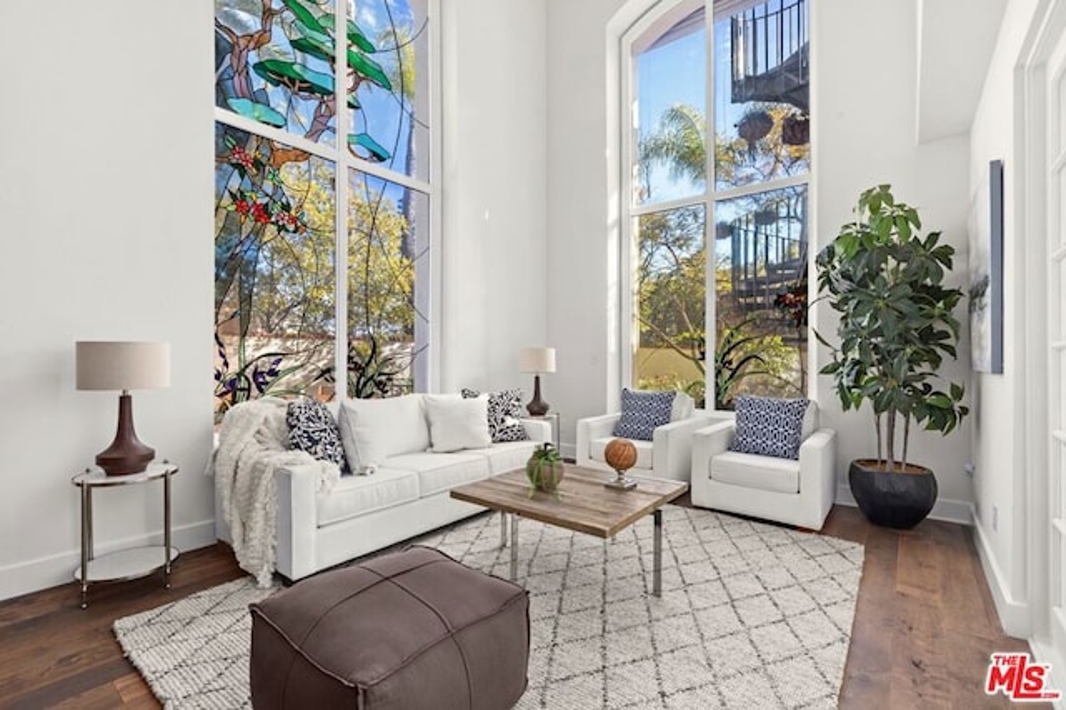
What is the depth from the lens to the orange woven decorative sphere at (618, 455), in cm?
278.7
